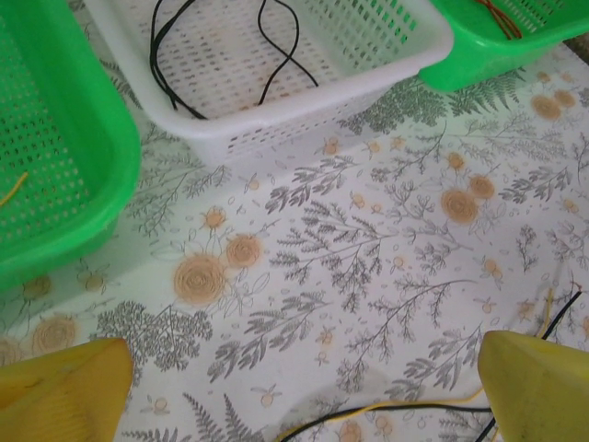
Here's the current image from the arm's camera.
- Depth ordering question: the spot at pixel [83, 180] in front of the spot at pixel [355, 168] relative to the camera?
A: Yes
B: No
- A
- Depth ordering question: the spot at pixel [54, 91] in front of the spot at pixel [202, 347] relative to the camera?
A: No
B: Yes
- A
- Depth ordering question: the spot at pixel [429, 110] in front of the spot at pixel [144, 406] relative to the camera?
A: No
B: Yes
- A
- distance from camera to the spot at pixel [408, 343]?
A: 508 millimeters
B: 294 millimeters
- B
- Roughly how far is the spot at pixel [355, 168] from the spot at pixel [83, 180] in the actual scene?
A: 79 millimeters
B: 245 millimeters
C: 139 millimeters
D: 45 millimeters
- B
